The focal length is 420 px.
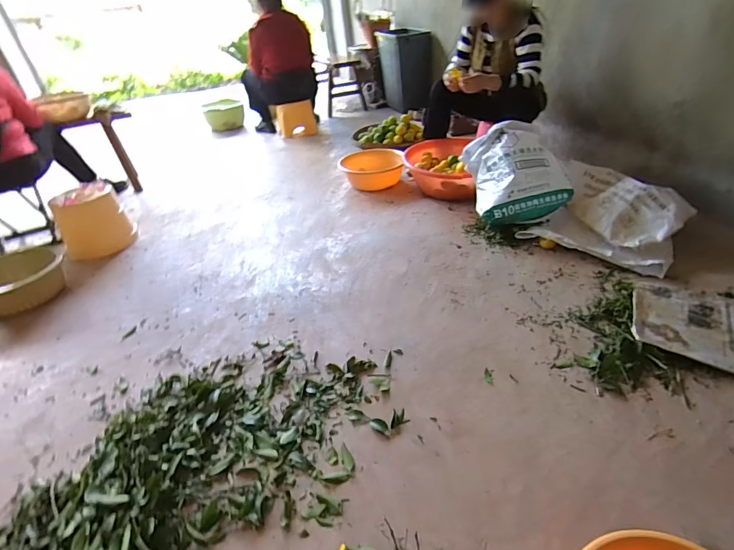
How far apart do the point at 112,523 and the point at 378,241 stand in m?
1.176

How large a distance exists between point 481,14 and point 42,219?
2.231 metres

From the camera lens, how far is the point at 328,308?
1367 mm

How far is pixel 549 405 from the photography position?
98.1cm

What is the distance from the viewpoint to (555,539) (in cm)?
74.7

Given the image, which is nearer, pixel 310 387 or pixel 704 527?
pixel 704 527

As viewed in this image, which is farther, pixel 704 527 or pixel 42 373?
pixel 42 373

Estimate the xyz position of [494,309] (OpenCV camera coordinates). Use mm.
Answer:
(402, 107, 1278)

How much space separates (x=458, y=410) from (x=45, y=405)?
1090 millimetres

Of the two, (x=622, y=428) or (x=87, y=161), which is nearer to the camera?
(x=622, y=428)

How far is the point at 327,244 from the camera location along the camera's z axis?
5.594ft

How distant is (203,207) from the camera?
214.1cm

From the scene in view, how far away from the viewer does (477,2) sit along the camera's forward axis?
1.802 metres

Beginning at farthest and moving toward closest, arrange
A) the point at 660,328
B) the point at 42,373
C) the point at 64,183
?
the point at 64,183, the point at 42,373, the point at 660,328

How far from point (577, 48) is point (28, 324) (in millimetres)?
2475

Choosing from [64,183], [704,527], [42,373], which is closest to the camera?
[704,527]

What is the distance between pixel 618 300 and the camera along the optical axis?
4.024ft

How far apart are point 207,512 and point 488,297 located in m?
0.944

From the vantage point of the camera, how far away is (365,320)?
1303mm

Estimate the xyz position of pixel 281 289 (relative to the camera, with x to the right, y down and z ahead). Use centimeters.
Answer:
(-29.7, 4.9, 147.9)

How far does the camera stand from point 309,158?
2609 mm

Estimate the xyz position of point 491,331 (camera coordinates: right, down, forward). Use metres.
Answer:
(0.366, 0.167, 1.199)

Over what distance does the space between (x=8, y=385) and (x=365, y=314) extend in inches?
40.51
